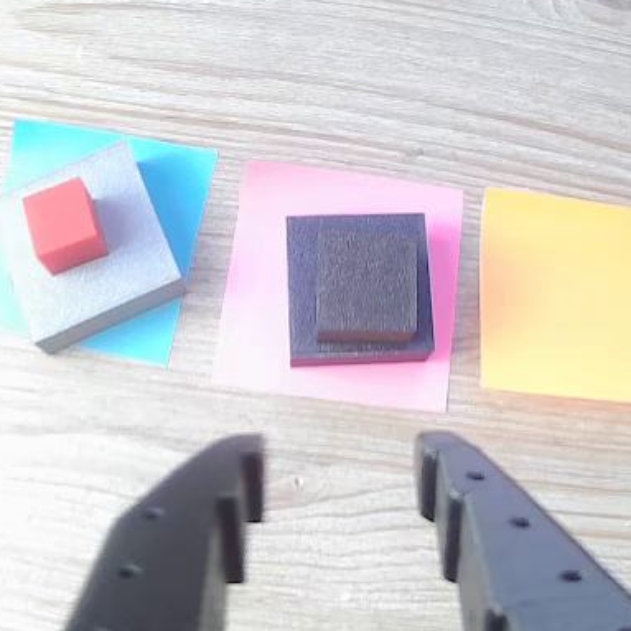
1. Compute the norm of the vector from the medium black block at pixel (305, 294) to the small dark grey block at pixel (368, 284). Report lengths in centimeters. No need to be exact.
Around 3 centimeters.
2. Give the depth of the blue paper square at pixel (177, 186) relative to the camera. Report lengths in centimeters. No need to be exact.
36 centimeters.
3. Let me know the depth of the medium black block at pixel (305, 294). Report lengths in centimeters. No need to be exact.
Around 32 centimeters.
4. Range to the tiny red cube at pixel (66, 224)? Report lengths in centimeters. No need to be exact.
31 centimeters or so.
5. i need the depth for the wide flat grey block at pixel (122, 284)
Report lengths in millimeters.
About 317 millimeters.
